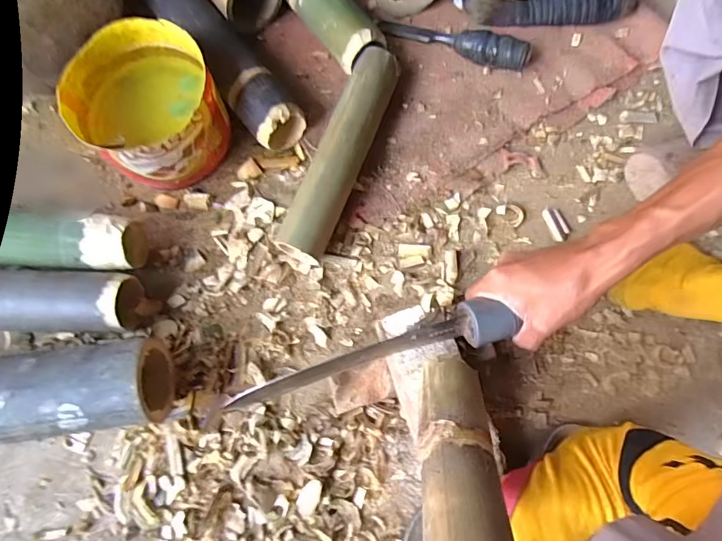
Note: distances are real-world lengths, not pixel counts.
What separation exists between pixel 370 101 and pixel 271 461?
15.51 inches

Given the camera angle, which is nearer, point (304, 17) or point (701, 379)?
point (701, 379)

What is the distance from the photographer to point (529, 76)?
1.820 feet

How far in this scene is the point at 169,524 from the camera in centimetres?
43.0

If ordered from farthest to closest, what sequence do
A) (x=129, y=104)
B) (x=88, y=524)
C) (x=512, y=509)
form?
(x=129, y=104), (x=88, y=524), (x=512, y=509)

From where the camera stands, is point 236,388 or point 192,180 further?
point 192,180

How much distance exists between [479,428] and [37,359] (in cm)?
37.7

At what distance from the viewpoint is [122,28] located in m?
0.48

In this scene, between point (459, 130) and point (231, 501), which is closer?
point (231, 501)

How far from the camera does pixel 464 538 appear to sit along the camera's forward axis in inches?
8.81

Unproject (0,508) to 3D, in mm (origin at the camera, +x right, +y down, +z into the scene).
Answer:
(-347, 230, 432)

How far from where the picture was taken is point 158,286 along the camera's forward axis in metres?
0.50

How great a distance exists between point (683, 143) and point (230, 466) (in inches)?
22.16

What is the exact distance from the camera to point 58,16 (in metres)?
0.47

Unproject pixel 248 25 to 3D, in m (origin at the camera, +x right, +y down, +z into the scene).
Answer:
(-0.143, -0.311, 0.577)

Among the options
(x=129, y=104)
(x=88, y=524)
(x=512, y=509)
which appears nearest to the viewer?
(x=512, y=509)

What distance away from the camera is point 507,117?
1.784 ft

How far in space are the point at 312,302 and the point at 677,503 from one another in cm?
34.8

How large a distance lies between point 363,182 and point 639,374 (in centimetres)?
36.3

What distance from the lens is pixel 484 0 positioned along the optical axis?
1.914 ft

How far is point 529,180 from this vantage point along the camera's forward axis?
533 millimetres

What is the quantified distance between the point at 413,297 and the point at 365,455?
0.17m

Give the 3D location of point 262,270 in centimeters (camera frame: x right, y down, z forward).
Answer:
(-11.0, 0.0, 50.3)
